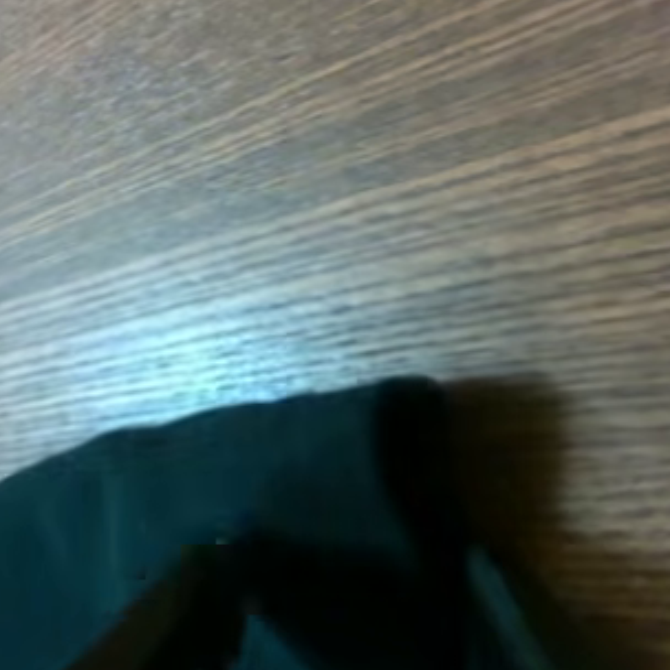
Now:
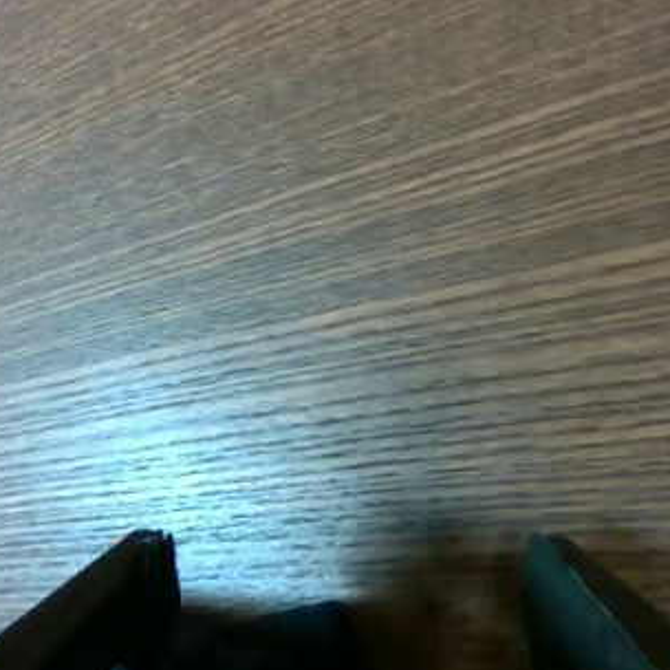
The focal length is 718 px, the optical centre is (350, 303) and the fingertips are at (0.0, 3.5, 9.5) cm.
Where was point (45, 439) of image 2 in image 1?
[74, 343]
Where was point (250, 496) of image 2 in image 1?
[267, 388]
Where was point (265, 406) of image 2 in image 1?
[281, 298]
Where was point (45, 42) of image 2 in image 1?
out of view
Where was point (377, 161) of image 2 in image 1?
[389, 41]
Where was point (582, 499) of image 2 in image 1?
[599, 375]
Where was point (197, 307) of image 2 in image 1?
[214, 203]
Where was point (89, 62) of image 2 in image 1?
out of view
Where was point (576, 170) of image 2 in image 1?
[596, 31]
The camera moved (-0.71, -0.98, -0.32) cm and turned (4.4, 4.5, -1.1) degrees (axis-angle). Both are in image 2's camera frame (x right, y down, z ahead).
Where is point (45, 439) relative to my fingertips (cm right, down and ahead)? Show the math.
Same point in image 1: (74, 343)
Lens distortion: small
Without the rotation = (74, 343) rotated by (-4.4, -4.5, 1.1) degrees = (4, 395)
Disparity in y = 395 - 439 = -44 px
Pixels from centre = 395 - 303 = 92 px
Depth = (focal length * move down - pixels from centre * move ahead) / disparity = (718 * (-0.98) - 92 * (-0.32)) / (-44) = (-703.64 - (-29.44)) / (-44) = -674.2 / (-44) = 15.3 cm
Right of the camera = (x - centre x) * depth / focal length = (45 - 350) * 15.3 / 718 = -6.5 cm
Down from the camera = (y - centre y) * depth / focal length = (439 - 303) * 15.3 / 718 = 2.9 cm
Offset = (right, down, depth) - fingertips = (-6.5, 2.9, 15.3) - (0.0, 3.5, 9.5) = (-6.5, -0.6, 5.8) cm
Would closing now pinch that exact spot? no
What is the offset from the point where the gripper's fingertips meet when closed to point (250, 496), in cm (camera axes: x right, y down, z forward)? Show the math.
Same point in image 1: (267, 388)
Lens distortion: small
Without the rotation = (267, 388) rotated by (-4.4, -4.5, 1.1) degrees = (206, 444)
Disparity in y = 444 - 496 = -52 px
Pixels from centre = 444 - 303 = 141 px
Depth = (focal length * move down - pixels from centre * move ahead) / disparity = (718 * (-0.98) - 141 * (-0.32)) / (-52) = (-703.64 - (-45.12)) / (-52) = -658.52 / (-52) = 12.7 cm
Right of the camera = (x - centre x) * depth / focal length = (250 - 350) * 12.7 / 718 = -1.8 cm
Down from the camera = (y - centre y) * depth / focal length = (496 - 303) * 12.7 / 718 = 3.4 cm
Offset = (right, down, depth) - fingertips = (-1.8, 3.4, 12.7) - (0.0, 3.5, 9.5) = (-1.8, -0.1, 3.2) cm
Would closing now pinch that exact spot? no
